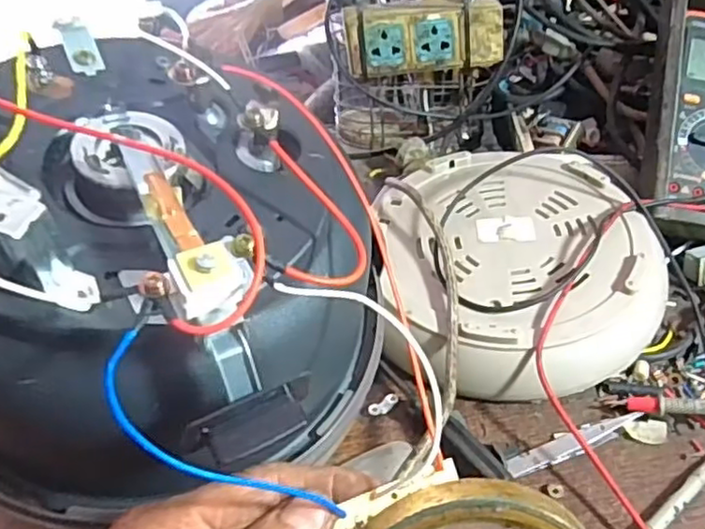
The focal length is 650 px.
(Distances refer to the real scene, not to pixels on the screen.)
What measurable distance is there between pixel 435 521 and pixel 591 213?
1.188 ft

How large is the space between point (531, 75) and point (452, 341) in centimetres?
35.1

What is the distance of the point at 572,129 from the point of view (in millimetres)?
555

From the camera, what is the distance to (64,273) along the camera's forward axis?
0.804 feet

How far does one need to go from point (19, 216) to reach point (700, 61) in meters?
0.485

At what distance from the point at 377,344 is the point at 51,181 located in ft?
0.582

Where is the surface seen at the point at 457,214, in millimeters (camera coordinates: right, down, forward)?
(78, -36, 466)

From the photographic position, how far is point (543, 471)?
356mm

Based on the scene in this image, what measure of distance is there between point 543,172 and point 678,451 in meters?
0.232

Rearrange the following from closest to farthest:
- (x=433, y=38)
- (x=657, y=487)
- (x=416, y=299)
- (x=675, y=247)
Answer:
1. (x=657, y=487)
2. (x=416, y=299)
3. (x=675, y=247)
4. (x=433, y=38)

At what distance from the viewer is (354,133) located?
25.55 inches

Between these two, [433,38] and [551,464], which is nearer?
[551,464]

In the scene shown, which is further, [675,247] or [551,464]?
[675,247]

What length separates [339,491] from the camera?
0.780ft

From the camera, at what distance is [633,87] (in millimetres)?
562

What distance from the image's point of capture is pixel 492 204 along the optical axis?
47.4 cm

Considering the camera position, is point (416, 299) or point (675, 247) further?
point (675, 247)

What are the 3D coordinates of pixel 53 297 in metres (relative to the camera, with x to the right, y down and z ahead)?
(-0.097, 0.011, 0.241)

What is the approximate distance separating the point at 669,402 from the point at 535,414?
0.265 ft

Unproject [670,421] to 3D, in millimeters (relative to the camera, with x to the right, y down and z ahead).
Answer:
(196, 97, 373)

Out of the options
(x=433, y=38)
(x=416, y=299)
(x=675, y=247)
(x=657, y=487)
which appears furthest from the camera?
(x=433, y=38)

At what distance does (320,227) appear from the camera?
0.899 feet

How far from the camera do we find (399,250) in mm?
446
